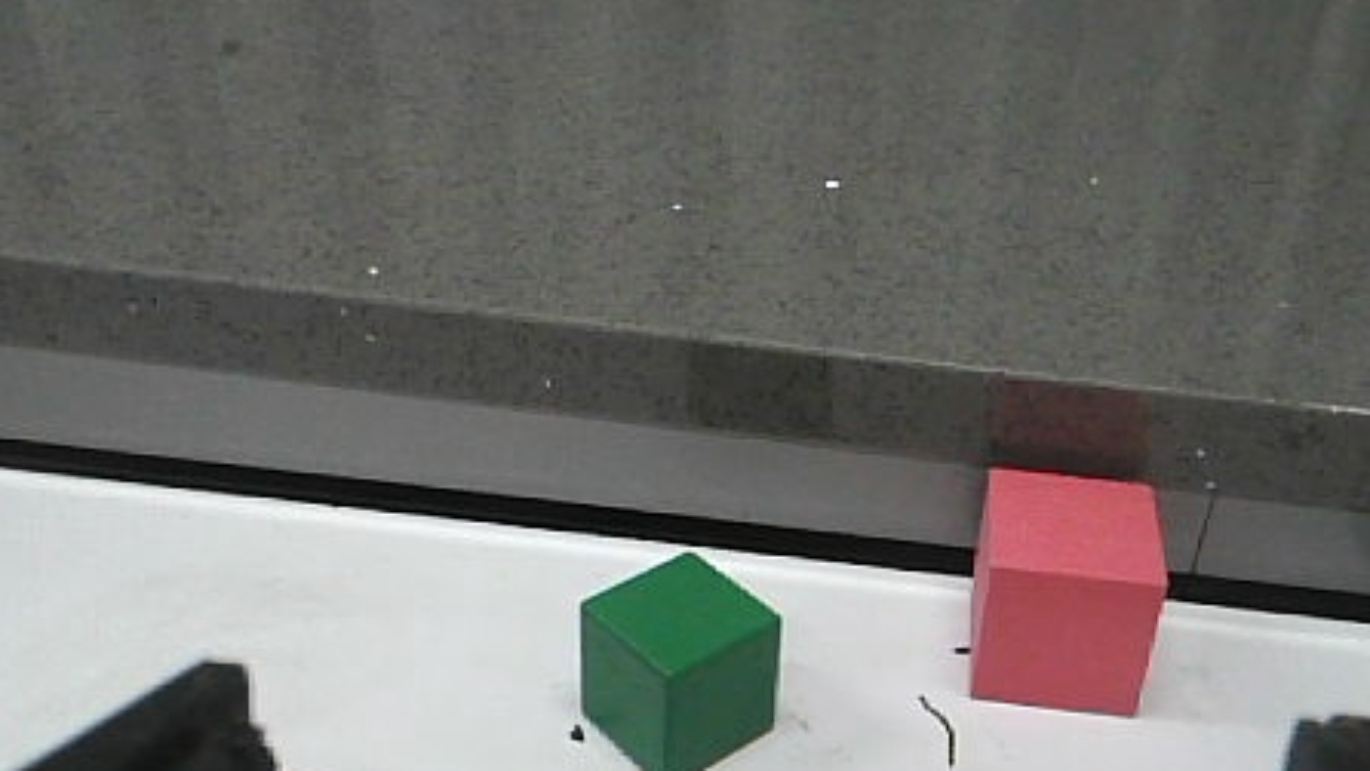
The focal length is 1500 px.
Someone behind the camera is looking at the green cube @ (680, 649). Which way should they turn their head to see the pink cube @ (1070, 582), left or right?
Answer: right
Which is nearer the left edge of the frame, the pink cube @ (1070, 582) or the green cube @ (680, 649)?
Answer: the green cube
